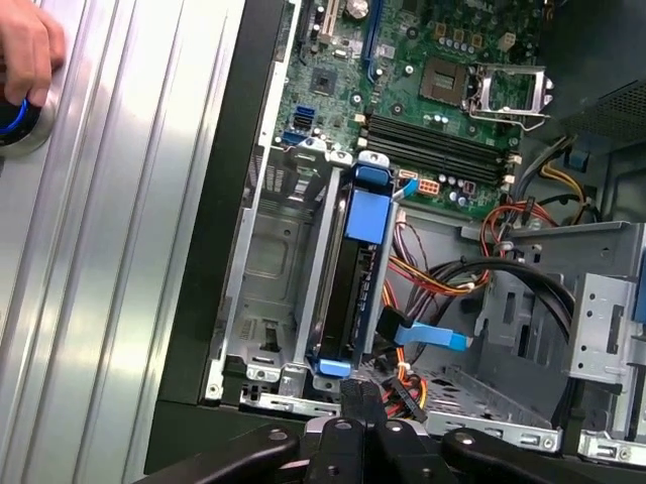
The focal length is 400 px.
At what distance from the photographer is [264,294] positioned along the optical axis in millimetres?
366

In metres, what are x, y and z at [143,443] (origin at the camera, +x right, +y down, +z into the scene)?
(-0.160, 0.175, 0.352)

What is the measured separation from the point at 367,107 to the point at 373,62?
5.5 centimetres

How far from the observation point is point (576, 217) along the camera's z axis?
358 mm

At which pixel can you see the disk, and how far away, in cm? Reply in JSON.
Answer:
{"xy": [355, 287], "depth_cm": 22.2}

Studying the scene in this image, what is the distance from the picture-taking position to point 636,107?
312 mm

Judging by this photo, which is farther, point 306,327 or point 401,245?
point 401,245

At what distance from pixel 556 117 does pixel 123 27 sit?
401mm

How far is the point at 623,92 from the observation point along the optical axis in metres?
0.295

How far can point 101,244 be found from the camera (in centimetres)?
35.2

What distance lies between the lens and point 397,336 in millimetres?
176

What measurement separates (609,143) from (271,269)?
1.144 feet

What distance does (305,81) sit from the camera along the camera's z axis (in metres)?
0.363

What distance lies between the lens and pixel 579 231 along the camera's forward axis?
284 mm

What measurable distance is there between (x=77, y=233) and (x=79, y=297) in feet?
0.187

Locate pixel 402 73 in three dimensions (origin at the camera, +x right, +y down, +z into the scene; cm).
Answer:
(7.5, -16.5, 37.8)

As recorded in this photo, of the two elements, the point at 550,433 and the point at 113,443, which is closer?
the point at 550,433

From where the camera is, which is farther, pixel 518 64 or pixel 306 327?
pixel 518 64
